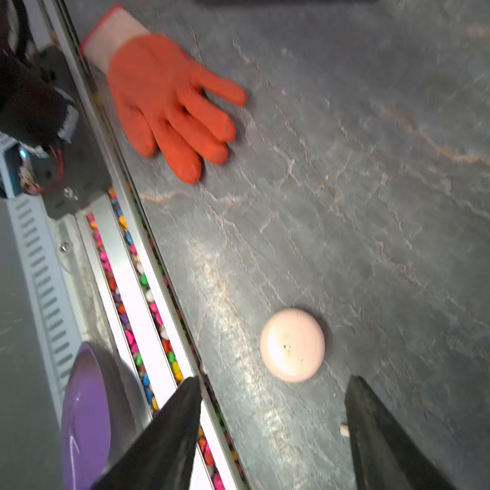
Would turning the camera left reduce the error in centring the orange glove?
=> Yes.
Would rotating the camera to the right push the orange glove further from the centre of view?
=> Yes.
